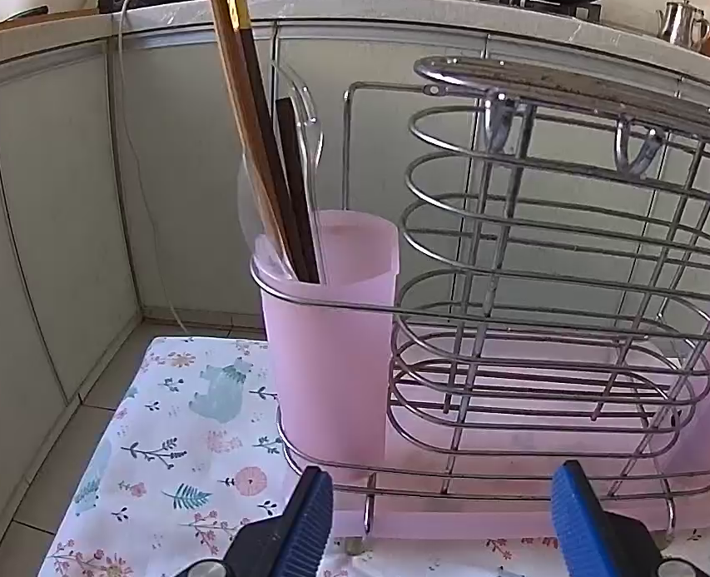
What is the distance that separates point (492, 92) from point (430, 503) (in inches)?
7.84

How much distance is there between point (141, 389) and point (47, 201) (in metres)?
0.683

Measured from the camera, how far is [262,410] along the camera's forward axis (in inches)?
13.55

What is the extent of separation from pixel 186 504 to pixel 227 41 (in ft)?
0.810

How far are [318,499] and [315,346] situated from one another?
0.100 metres

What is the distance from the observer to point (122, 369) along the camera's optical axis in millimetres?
1112

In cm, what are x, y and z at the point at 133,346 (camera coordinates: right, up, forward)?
(-55.3, -12.9, 118.6)

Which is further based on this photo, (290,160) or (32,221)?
(32,221)

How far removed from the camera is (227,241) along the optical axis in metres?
1.131

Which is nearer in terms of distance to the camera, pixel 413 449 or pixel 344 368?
pixel 344 368

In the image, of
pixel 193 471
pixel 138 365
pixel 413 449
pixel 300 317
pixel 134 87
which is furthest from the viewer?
pixel 138 365

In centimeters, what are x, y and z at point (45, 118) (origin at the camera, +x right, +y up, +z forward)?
(-57.4, 31.8, 78.0)

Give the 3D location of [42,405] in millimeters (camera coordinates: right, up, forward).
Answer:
(-620, -203, 849)

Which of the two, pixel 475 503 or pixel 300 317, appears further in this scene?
pixel 475 503

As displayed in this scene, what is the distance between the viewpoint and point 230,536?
0.259 m

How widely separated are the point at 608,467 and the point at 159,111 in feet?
3.412

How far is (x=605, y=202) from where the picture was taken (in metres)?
0.957

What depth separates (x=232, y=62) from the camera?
0.184 m

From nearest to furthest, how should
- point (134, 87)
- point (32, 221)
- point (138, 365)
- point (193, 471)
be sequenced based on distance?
point (193, 471)
point (32, 221)
point (134, 87)
point (138, 365)

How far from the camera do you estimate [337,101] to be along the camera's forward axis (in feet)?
3.103

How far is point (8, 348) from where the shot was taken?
74.6 cm

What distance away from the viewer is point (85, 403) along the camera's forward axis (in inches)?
39.63

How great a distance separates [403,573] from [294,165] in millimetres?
211
